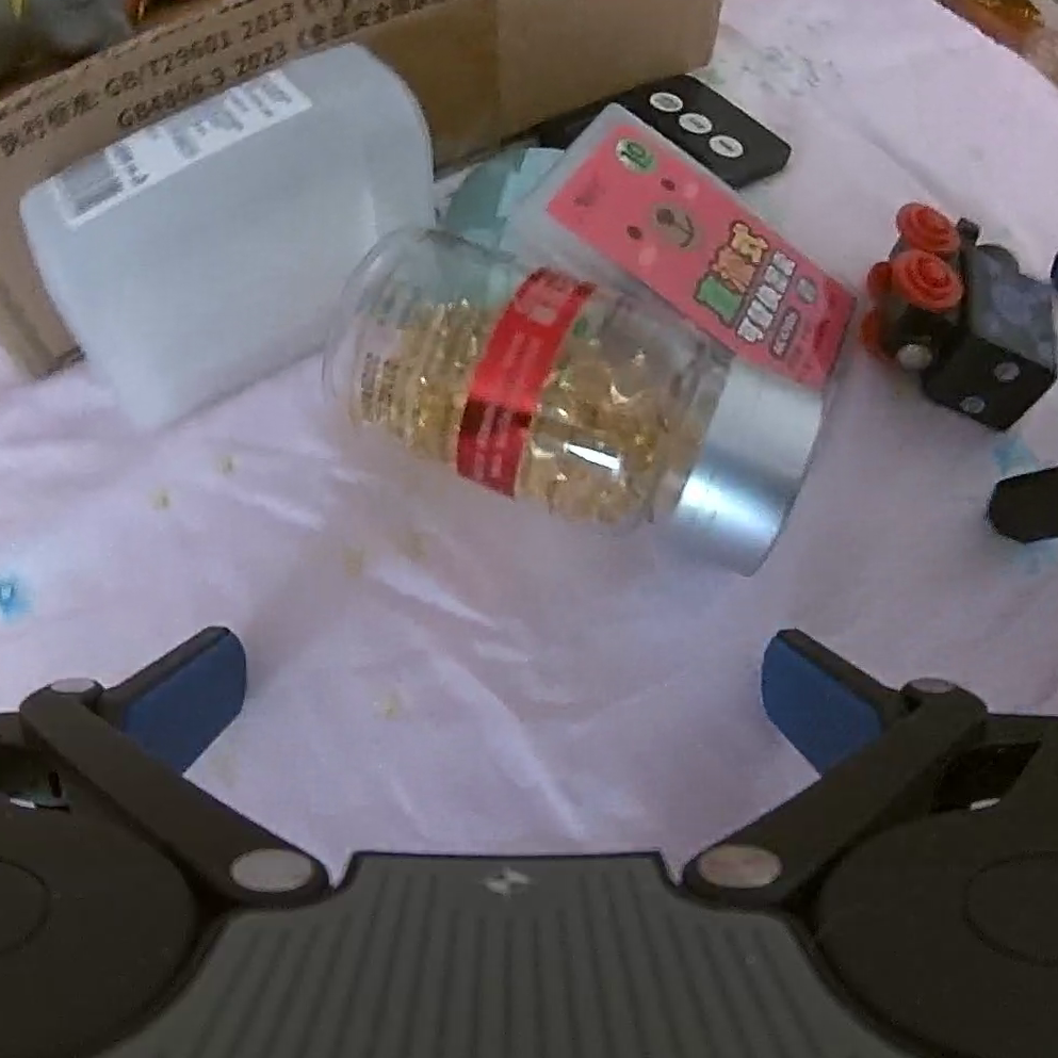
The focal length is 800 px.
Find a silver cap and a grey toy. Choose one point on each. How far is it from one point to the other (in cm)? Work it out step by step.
Silver cap: at (760, 437), depth ≈ 13.5 cm
Grey toy: at (67, 14), depth ≈ 22.3 cm
Gap across the image ≈ 25.6 cm
Depth gap = 22.3 - 13.5 = 8.8 cm
Total distance = √(gap across the image² + depth gap²) = √(25.6² + 8.8²) = 27.1 cm
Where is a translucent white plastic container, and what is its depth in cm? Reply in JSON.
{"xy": [197, 254], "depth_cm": 14.3}
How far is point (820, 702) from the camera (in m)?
0.112
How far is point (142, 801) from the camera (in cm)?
6.7
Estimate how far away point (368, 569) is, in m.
0.161
